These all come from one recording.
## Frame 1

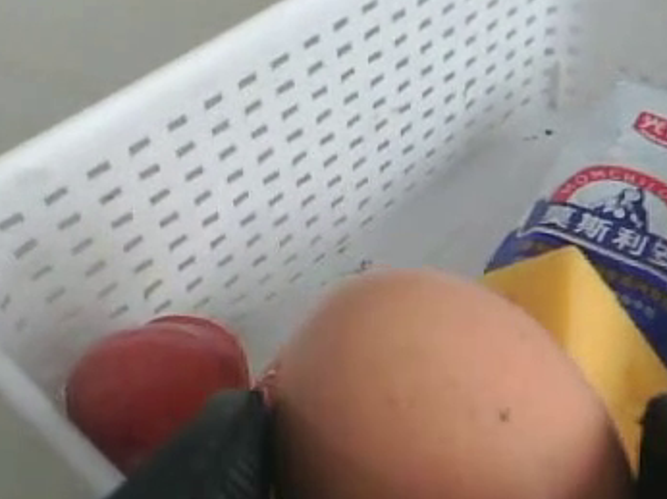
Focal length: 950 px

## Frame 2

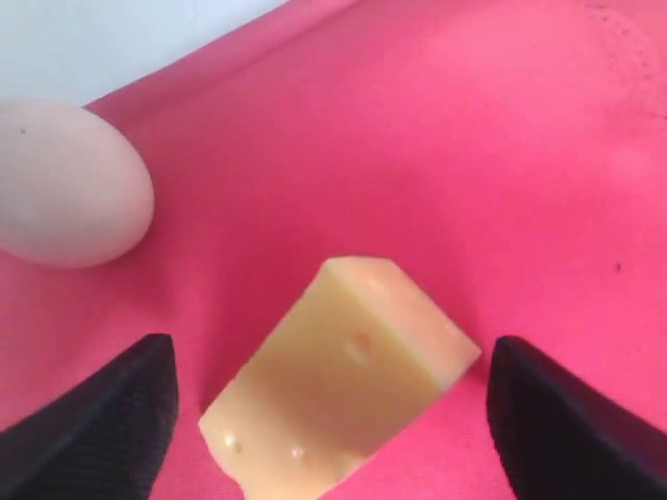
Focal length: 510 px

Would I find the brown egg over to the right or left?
left
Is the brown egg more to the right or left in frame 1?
right
